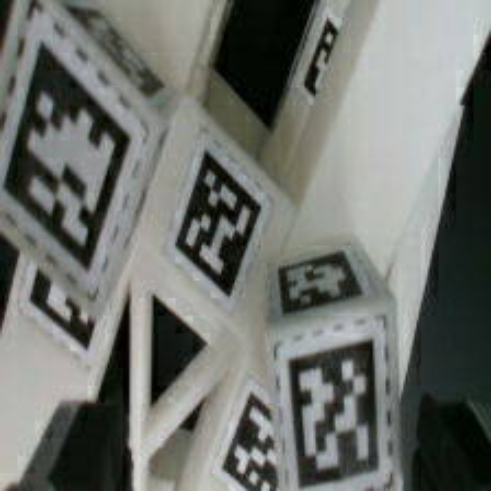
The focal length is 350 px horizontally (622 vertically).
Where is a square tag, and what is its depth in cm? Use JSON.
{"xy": [220, 218], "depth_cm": 10.7}
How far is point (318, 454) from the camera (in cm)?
8.5
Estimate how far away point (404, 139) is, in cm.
10.4
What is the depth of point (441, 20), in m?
0.098
